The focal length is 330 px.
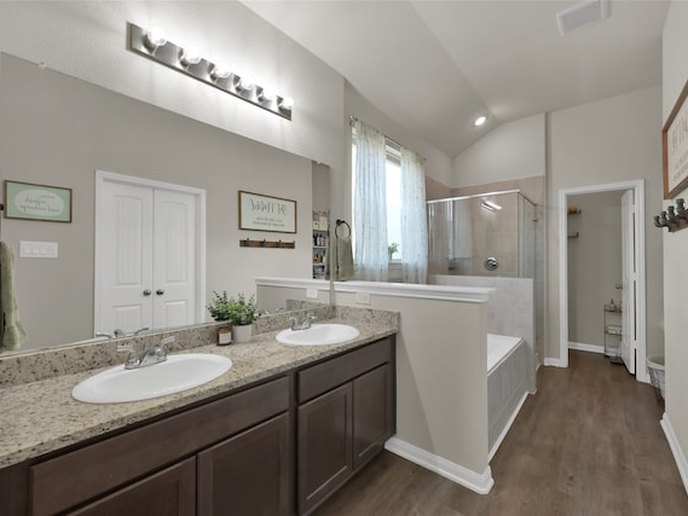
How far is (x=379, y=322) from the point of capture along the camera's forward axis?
2.17m

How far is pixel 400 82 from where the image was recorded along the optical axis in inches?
117

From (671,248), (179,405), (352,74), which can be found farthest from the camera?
(352,74)

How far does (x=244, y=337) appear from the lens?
1712 millimetres

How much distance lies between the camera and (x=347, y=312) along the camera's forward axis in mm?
2295

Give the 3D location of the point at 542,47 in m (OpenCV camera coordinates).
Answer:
(1.67, -1.78, 2.79)

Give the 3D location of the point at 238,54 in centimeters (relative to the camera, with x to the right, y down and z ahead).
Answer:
(-63, -122, 197)

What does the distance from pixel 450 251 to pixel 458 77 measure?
184cm

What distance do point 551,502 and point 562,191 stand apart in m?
3.31

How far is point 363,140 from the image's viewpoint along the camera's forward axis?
2.96 meters

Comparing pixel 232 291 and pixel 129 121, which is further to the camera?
pixel 232 291

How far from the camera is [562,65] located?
3060mm

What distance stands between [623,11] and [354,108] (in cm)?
204

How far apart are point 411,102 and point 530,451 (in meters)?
3.06

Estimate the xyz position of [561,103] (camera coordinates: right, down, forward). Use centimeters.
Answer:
(245, -174, 372)

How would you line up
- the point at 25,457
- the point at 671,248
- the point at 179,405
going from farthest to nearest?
the point at 671,248 → the point at 179,405 → the point at 25,457

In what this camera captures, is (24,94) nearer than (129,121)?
Yes

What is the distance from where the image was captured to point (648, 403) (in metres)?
2.85

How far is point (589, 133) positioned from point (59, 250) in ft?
15.6

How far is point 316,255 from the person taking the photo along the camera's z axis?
2.29m

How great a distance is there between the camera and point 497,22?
8.17 feet

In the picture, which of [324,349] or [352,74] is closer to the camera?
[324,349]

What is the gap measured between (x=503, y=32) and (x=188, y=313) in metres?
3.04
